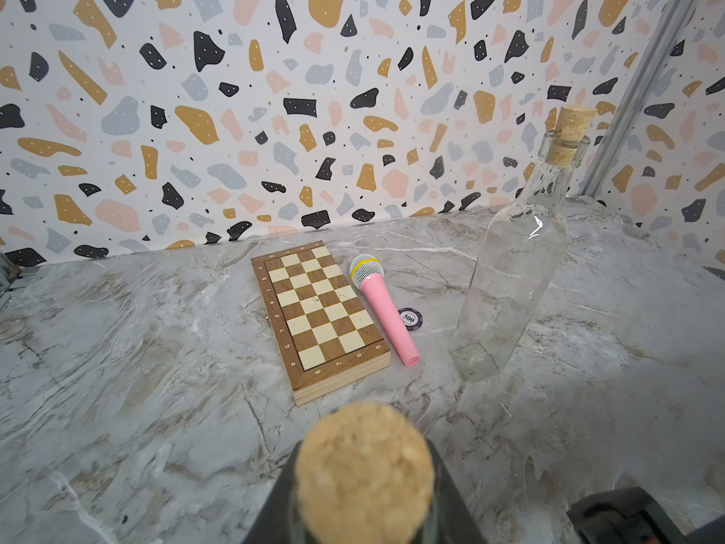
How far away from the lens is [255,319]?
432mm

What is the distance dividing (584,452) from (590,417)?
4.3cm

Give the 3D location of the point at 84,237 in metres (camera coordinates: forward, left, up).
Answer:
(0.527, 0.475, 0.055)

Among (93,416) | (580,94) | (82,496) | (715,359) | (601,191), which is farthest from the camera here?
(601,191)

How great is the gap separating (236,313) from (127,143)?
0.961 feet

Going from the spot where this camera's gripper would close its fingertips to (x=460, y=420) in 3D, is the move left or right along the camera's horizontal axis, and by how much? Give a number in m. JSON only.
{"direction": "right", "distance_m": 0.108}

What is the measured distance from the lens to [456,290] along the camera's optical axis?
48.1 cm

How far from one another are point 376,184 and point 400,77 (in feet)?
0.567

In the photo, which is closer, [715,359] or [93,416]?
[93,416]

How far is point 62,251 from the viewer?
1.739ft

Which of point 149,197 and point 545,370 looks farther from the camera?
point 149,197

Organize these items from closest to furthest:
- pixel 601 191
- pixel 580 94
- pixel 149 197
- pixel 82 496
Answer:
pixel 82 496 → pixel 149 197 → pixel 580 94 → pixel 601 191

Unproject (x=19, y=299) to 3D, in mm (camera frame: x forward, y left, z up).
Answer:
(454, 508, -38)

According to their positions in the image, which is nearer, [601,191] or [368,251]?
[368,251]

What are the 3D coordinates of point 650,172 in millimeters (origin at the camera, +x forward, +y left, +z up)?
(631, -598, 192)

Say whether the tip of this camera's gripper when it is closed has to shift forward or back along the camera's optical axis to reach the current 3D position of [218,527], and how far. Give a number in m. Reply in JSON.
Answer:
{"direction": "forward", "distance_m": 0.167}

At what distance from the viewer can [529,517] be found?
0.876 ft

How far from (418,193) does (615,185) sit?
1.548ft

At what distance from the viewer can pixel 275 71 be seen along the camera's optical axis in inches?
18.29

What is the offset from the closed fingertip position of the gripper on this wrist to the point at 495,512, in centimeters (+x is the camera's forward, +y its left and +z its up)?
(17.7, -12.1, -15.2)

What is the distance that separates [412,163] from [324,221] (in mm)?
205

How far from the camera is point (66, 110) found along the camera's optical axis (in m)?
0.427

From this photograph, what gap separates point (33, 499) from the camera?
27.5 cm

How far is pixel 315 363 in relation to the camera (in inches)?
13.56

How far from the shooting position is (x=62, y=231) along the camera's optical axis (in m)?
0.512

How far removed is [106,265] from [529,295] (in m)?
0.630

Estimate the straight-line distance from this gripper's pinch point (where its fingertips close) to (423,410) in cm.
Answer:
27.1
